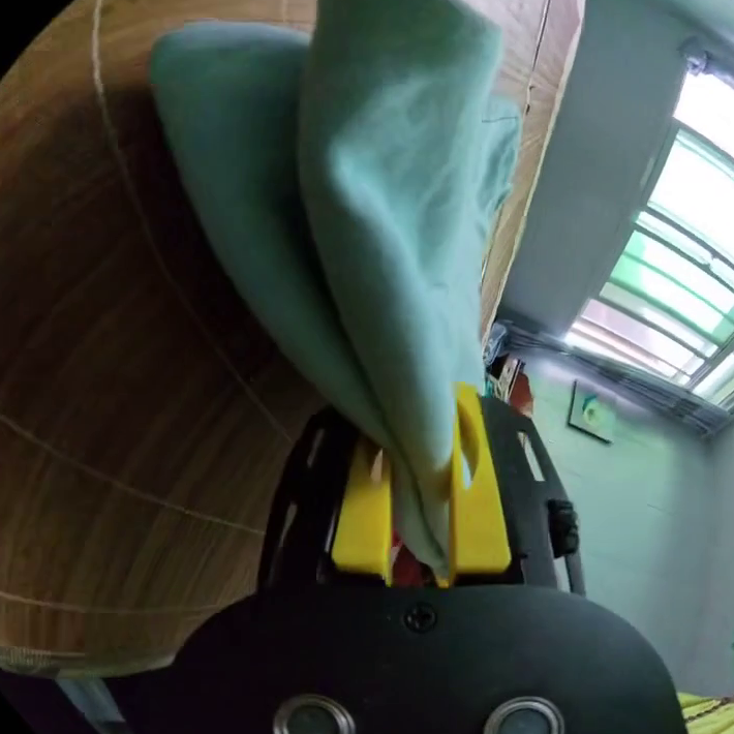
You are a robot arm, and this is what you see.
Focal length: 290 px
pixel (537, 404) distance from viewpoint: 210.7 cm.
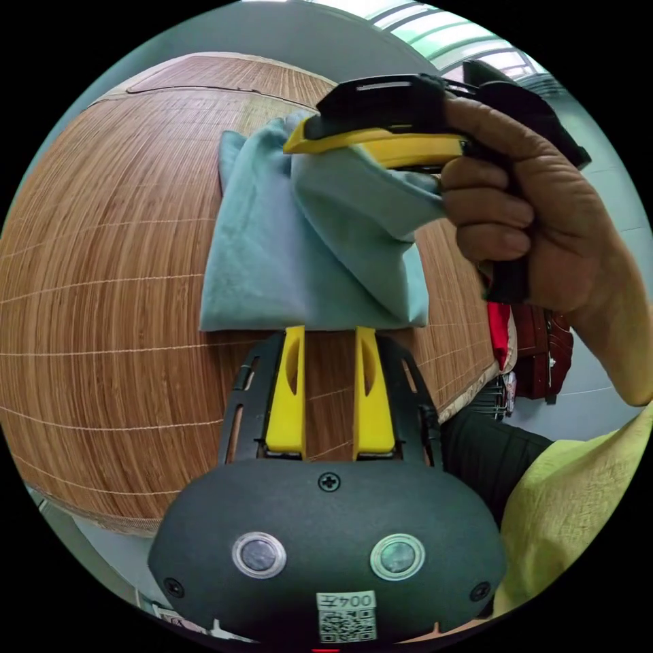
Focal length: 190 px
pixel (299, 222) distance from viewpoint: 17.3 cm.
